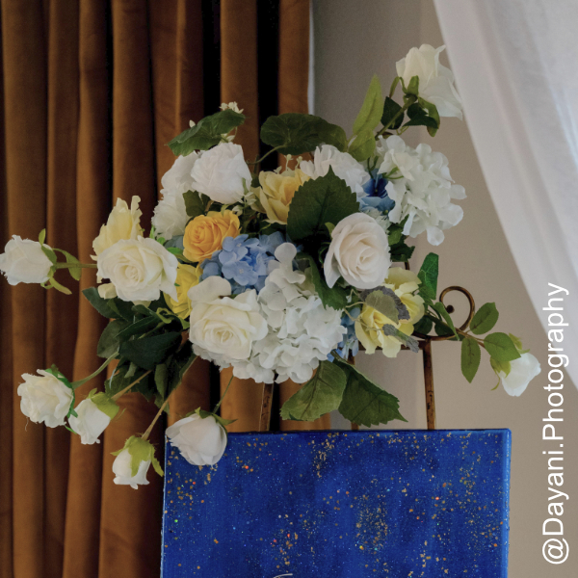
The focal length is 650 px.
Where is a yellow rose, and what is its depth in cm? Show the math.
Pixel: (380, 320)
Edges: (368, 353), (414, 274)
Size in pixels = √((414 − 368)² + (353 − 274)²) = 91 px
Real size ≈ 10.5 cm
Depth = focal length × real size ÷ size in pixels = 650 × 10.5 ÷ 91 = 75.0 cm
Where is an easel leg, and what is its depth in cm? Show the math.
Pixel: (429, 384)
Edges: (427, 339), (432, 429)
Size in pixels = √((432 − 427)² + (429 − 339)²) = 90 px
Real size ≈ 12.3 cm
Depth = focal length × real size ÷ size in pixels = 650 × 12.3 ÷ 90 = 88.8 cm
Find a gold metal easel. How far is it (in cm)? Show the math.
Pixel: (427, 366)
Edges: (259, 428), (473, 316)
Size in pixels = √((473 − 259)² + (428 − 316)²) = 242 px
Real size ≈ 33.0 cm
Depth = focal length × real size ÷ size in pixels = 650 × 33.0 ÷ 242 = 88.6 cm
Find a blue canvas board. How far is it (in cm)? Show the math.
Pixel: (341, 508)
Edges: (165, 516), (506, 499)
Size in pixels = √((506 − 165)² + (516 − 499)²) = 341 px
Real size ≈ 41.5 cm
Depth = focal length × real size ÷ size in pixels = 650 × 41.5 ÷ 341 = 79.1 cm
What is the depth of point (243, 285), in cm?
70.9
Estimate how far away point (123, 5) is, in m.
1.220
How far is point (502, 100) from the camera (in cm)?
92.7
